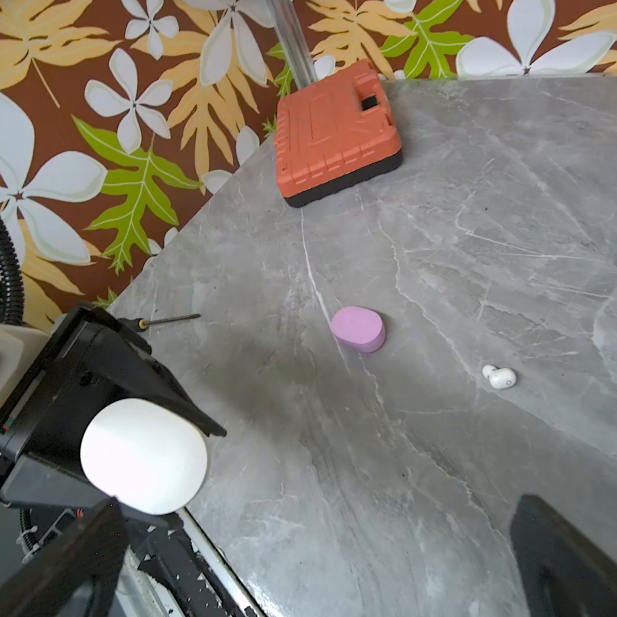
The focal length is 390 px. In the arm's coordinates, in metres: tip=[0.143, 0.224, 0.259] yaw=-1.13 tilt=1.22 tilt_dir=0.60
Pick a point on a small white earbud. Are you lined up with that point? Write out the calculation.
Small white earbud: pixel (503, 376)
Going straight down, the gripper lands at: (451, 608)
Offset right in the image: about 0.080 m
Offset up in the image: about 0.147 m
Image right, in the arm's axes = (cos(yaw), sin(yaw)) = (cos(-1.13), sin(-1.13)) = (0.427, -0.904)
Image up, in the arm's axes = (-sin(yaw), cos(yaw)) = (0.904, 0.427)
Move = offset right * image right + offset up * image up = 0.080 * (0.427, -0.904) + 0.147 * (0.904, 0.427) = (0.167, -0.010) m
Goal = tip + move = (0.143, 0.224) + (0.167, -0.010) = (0.310, 0.214) m
Length of the move = sqrt(0.167^2 + (-0.010)^2) = 0.167 m
Lined up (within 0.02 m)? 0.167 >= 0.02, so no
